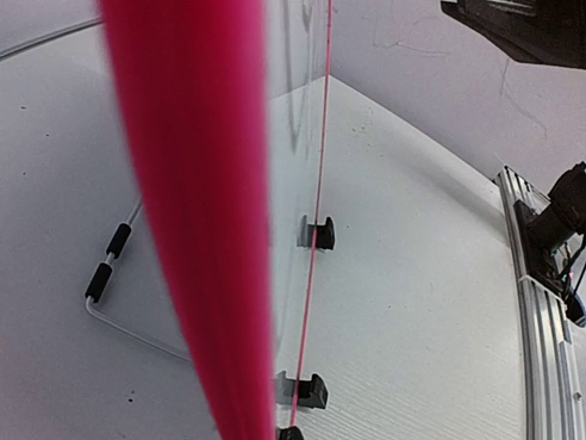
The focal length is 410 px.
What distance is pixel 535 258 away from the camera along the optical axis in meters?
0.527

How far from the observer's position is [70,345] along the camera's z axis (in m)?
0.218

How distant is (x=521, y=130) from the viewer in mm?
677

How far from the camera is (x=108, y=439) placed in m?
0.191

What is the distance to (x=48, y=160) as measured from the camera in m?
0.307

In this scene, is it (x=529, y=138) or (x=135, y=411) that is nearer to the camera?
(x=135, y=411)

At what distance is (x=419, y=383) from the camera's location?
31.3 cm

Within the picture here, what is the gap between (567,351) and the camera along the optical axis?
0.417 meters

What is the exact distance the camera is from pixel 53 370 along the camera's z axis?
203 mm

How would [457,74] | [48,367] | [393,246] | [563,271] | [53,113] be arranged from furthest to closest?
[457,74] > [563,271] > [393,246] > [53,113] > [48,367]

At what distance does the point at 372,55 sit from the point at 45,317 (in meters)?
0.647

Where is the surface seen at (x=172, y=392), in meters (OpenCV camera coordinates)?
(-0.074, 0.107, 0.228)

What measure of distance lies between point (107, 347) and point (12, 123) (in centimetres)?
24.6

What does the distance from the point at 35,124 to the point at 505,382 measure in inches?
21.04

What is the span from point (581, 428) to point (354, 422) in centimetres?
30.6

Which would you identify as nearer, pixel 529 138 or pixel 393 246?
pixel 393 246

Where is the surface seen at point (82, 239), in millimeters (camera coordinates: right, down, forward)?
(-156, 14, 274)
